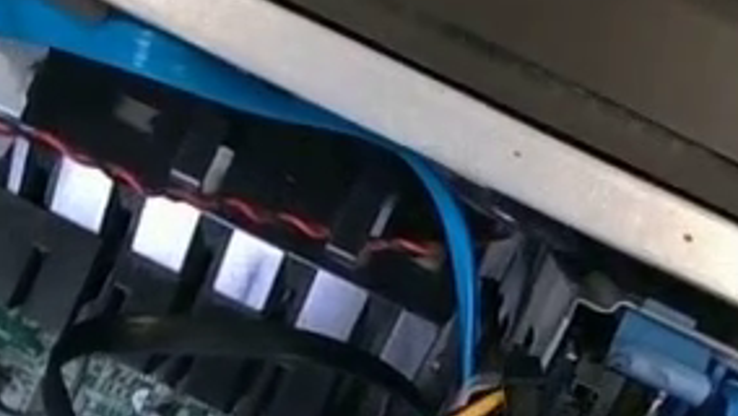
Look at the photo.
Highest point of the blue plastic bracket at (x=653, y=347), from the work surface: 16.7cm.
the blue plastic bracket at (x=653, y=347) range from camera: 16.8cm.
